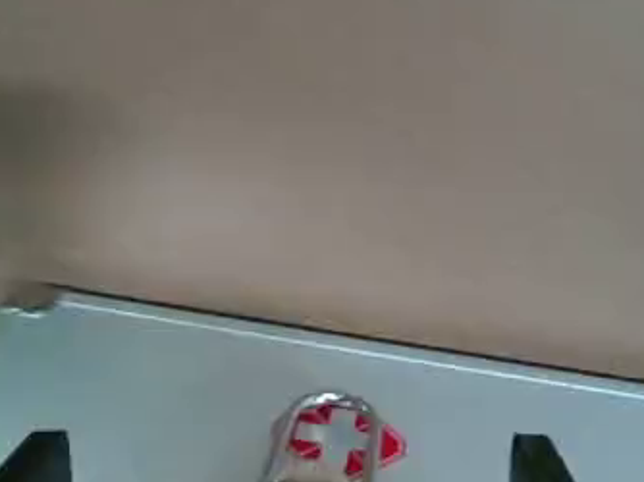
quick q: pixel (361,45) farther from cam than pixel (436,305)? Answer yes or no.
No
Give the depth of pixel (567,284) relative to the camera.
Approximately 23.1cm.
So how far away from us is pixel (292,288) in this picture?
Maybe 25.0cm.
Looking at this photo, what's the depth of pixel (24,85)?
It's 23.5cm away.
Between pixel (521,409) and pixel (64,267), which is at greater depth?
Pixel (64,267), by depth.
